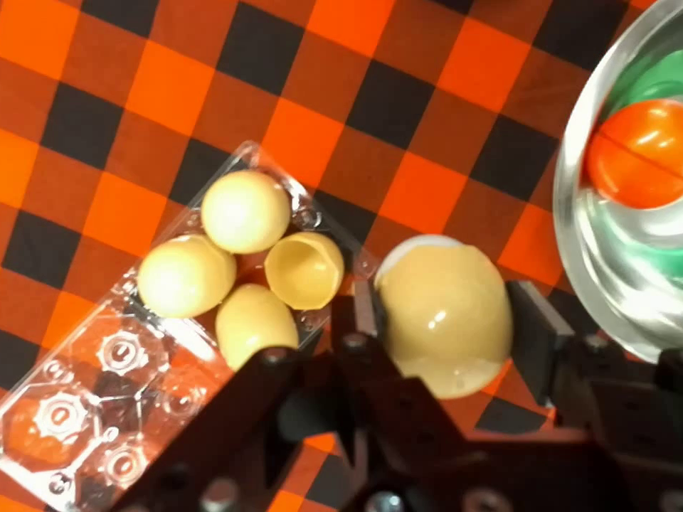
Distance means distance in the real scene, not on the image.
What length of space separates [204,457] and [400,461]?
0.033 m

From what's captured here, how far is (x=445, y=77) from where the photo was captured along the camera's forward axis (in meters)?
0.300

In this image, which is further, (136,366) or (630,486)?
(136,366)

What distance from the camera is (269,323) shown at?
274 millimetres

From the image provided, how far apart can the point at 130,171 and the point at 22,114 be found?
2.72 inches

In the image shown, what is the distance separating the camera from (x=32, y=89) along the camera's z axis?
30.4 centimetres

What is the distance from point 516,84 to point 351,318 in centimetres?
21.8

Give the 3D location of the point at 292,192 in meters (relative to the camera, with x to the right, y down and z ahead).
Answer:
(-0.030, -0.038, 0.314)

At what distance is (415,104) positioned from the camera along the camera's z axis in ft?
0.996

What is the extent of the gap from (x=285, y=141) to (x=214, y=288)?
98 mm

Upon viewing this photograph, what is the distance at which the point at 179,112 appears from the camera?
0.306 m

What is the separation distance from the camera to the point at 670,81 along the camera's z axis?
11.27 inches

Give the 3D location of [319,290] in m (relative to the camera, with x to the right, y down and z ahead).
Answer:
(-0.012, 0.019, 0.281)

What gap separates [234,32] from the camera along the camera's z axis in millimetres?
296

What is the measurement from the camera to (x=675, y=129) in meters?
0.263

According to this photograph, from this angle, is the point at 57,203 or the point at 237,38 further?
the point at 57,203

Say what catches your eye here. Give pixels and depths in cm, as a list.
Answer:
- open plastic egg box (62, 415): 34.7 cm

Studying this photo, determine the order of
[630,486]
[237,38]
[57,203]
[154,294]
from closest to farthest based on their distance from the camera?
[630,486] < [154,294] < [237,38] < [57,203]
